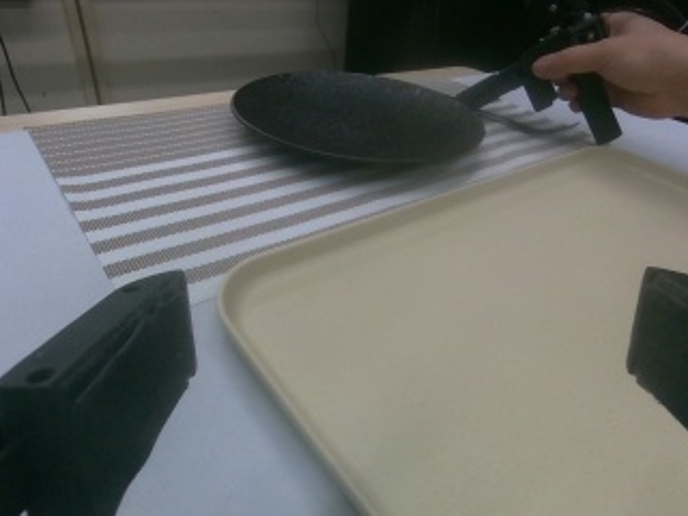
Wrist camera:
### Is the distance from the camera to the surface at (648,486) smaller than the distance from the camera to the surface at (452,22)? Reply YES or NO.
YES

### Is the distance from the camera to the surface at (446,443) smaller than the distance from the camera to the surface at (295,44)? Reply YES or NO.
YES

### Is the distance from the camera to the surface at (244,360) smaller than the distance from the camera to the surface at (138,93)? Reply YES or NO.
YES

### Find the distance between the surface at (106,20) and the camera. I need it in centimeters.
130 centimetres

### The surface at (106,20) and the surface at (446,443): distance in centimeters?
151 centimetres

